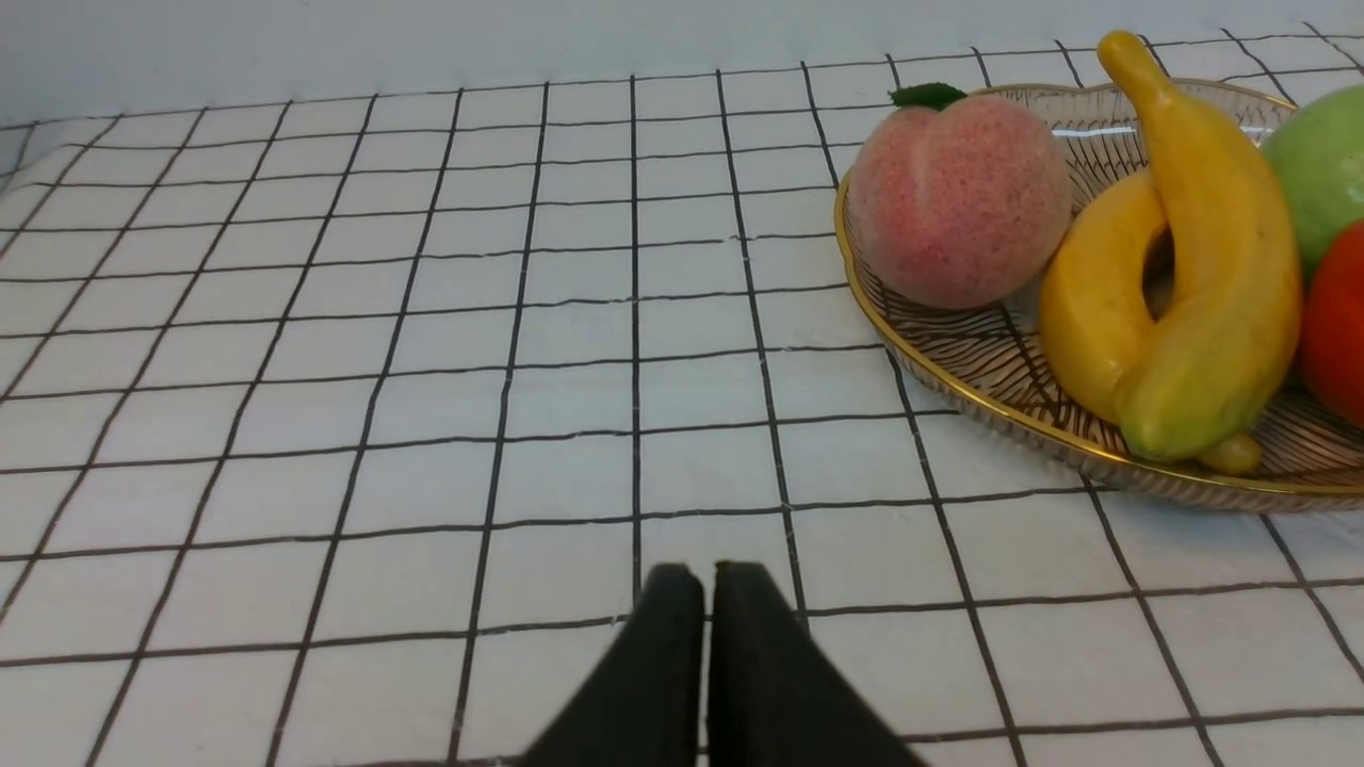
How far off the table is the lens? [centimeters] about 23.7 cm
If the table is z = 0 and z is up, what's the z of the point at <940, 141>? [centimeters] about 7.4 cm
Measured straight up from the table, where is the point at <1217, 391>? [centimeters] about 4.7 cm
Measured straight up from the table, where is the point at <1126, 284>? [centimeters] about 4.2 cm
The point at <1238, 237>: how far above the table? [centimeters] about 6.4 cm
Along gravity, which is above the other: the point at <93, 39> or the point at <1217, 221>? the point at <1217, 221>
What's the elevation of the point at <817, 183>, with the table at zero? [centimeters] about 0.0 cm
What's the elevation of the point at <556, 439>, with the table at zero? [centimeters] about 0.0 cm
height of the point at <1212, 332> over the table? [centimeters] about 5.5 cm
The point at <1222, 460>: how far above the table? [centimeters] about 2.5 cm
